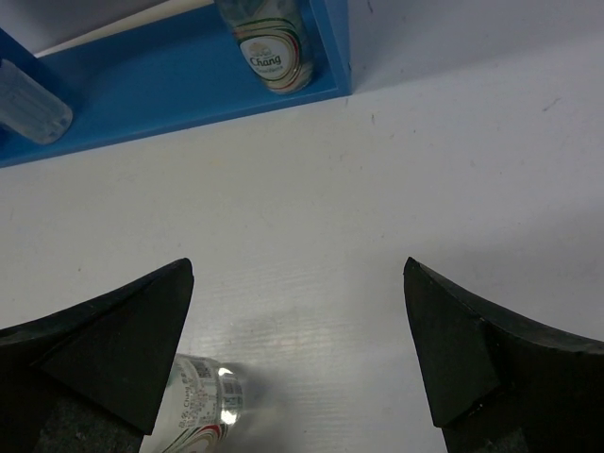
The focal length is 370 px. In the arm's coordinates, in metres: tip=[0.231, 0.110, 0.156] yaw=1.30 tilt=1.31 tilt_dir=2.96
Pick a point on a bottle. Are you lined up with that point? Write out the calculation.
Bottle: at (269, 32)
Going straight down, the gripper lands at: (367, 327)
Error right in the picture: about -0.054 m
Error up in the picture: about 0.234 m
Picture right, in the arm's axes = (cos(yaw), sin(yaw)) = (cos(1.30), sin(1.30)) = (0.267, 0.964)
Picture up, in the arm's axes = (-sin(yaw), cos(yaw)) = (-0.964, 0.267)
Move = error right * picture right + error up * picture up = -0.054 * (0.267, 0.964) + 0.234 * (-0.964, 0.267) = (-0.240, 0.010) m
New position = tip + move = (0.231, 0.110) + (-0.240, 0.010) = (-0.009, 0.120) m
Distance to move = sqrt((-0.240)^2 + 0.010^2) = 0.240 m
Lined up (within 0.02 m)? 0.240 >= 0.02, so no
